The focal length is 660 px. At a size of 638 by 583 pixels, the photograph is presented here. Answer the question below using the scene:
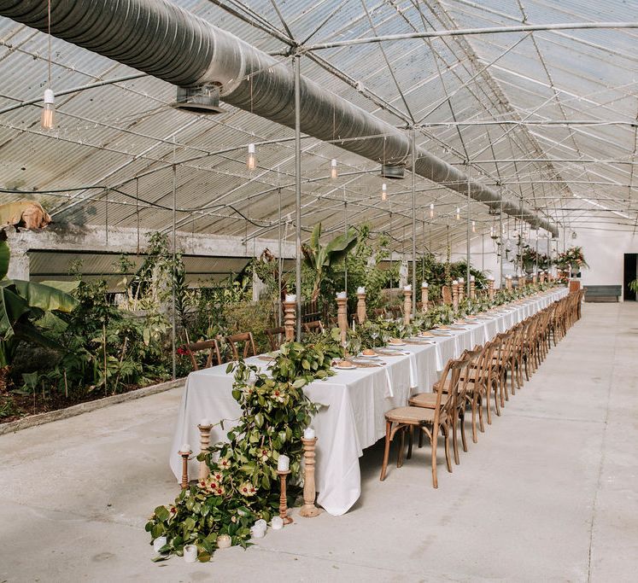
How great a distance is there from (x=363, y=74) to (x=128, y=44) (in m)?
5.91

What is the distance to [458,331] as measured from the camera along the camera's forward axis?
722 cm

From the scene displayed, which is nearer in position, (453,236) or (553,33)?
(553,33)

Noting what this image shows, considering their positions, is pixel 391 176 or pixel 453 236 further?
pixel 453 236

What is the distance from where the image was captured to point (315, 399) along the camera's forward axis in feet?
12.5

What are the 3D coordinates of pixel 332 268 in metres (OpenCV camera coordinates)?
(0.21, -0.35, 9.87)

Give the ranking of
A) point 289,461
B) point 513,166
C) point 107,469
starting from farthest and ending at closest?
point 513,166 → point 107,469 → point 289,461

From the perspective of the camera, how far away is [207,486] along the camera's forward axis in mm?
3443

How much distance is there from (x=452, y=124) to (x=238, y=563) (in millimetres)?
7888

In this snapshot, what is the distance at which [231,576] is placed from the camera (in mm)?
2885

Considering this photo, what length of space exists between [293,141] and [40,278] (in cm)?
502

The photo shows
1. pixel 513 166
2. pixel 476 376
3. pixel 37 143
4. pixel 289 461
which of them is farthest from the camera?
pixel 513 166

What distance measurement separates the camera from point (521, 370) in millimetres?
8125

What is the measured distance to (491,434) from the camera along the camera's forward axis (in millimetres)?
5465

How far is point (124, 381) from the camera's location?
7.43m

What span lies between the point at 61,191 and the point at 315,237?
3721mm

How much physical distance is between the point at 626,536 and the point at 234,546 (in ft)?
6.47

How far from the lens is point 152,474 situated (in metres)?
4.39

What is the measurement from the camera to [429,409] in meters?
4.52

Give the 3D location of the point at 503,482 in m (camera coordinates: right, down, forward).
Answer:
(1.18, 1.22, 4.18)

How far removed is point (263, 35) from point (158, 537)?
628cm

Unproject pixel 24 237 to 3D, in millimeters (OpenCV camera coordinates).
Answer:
(-4506, -823, 10031)

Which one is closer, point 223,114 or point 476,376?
point 476,376
